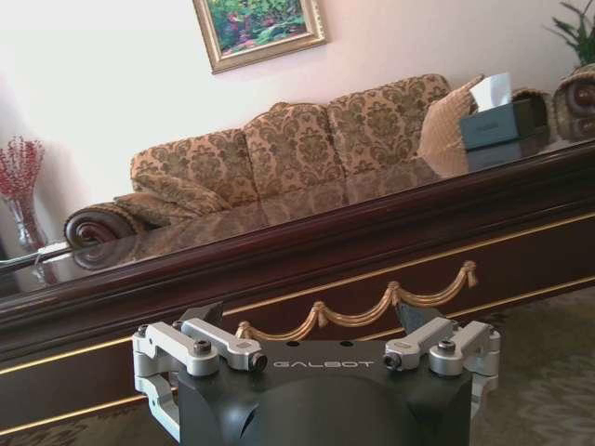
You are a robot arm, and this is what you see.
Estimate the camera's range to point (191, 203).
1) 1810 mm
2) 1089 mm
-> 1
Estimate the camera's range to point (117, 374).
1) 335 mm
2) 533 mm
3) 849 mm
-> 2
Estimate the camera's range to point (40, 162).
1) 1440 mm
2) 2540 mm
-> 2
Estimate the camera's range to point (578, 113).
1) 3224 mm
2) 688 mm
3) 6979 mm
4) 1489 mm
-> 4
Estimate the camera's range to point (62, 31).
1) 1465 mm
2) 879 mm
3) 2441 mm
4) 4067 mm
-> 3
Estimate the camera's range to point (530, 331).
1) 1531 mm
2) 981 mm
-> 2
